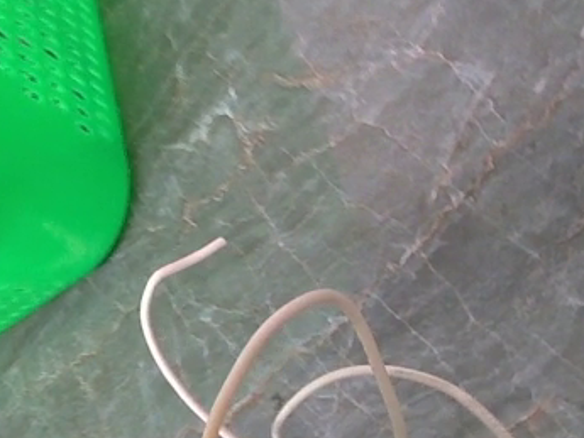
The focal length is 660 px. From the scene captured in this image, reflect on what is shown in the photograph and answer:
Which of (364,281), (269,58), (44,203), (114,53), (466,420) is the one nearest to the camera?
(466,420)

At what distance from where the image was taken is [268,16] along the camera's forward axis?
22.8 cm

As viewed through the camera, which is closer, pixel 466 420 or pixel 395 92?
pixel 466 420

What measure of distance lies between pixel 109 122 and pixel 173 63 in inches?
1.36

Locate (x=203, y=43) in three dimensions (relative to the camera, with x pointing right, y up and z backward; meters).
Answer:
(-0.033, 0.065, -0.244)

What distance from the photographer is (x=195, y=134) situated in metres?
0.235

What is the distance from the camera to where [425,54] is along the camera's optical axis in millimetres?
188

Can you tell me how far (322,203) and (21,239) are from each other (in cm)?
9.4

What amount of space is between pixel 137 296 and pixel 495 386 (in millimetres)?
127

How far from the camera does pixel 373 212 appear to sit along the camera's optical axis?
185mm

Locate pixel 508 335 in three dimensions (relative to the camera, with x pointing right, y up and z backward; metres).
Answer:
(0.049, -0.027, -0.157)

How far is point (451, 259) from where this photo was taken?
16.9cm

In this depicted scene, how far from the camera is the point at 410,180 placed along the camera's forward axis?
0.181m

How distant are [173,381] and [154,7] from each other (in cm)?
15.2

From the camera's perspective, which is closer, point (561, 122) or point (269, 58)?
point (561, 122)

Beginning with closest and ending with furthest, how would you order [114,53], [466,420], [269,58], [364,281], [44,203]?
[466,420] → [364,281] → [44,203] → [269,58] → [114,53]

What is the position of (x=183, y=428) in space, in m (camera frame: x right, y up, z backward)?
(-0.034, -0.067, -0.205)

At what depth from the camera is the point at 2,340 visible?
0.277m

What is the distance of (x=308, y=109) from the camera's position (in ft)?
0.681

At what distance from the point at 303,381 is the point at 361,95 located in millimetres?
84

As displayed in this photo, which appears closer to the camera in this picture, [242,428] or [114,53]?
[242,428]

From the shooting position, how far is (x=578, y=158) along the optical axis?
15.8cm
